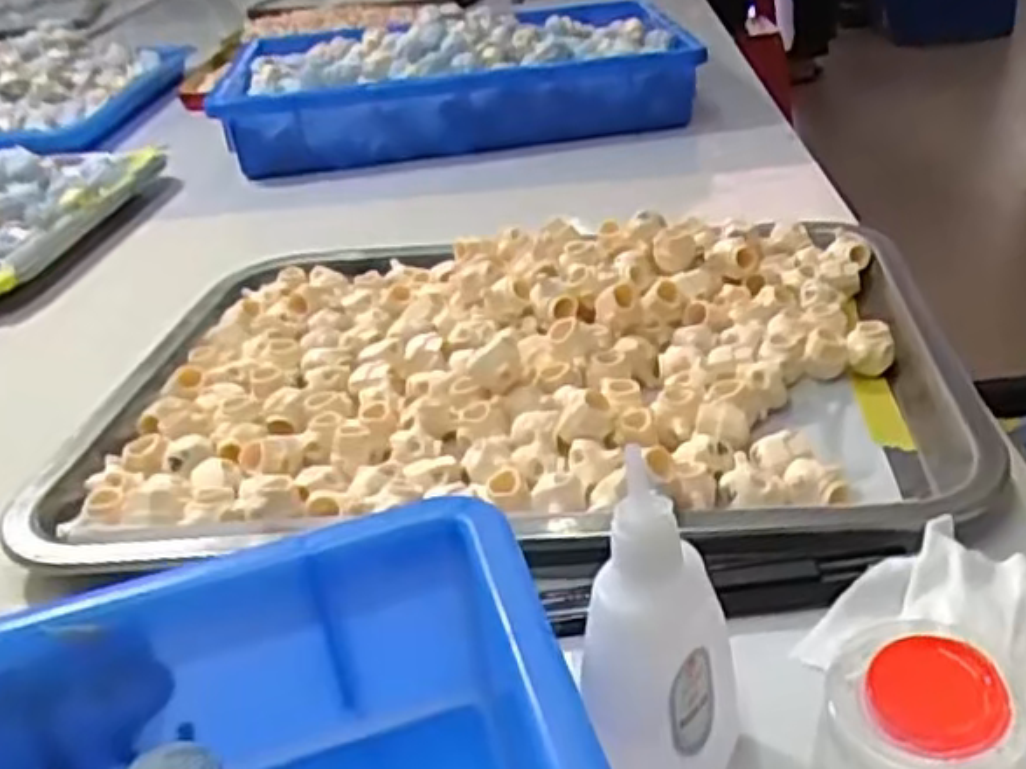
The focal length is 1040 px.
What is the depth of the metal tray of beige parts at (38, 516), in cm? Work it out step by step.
Edge pixels: (0, 516), (1012, 459)
Actual span ~ 44.1 cm
Apparent span = sqrt((1012 - 0)**2 + (516 - 459)**2) = 1014 px
Distance from the camera = focal length * actual span / apparent span = 1040 * 44.1 / 1014 = 45.2 cm
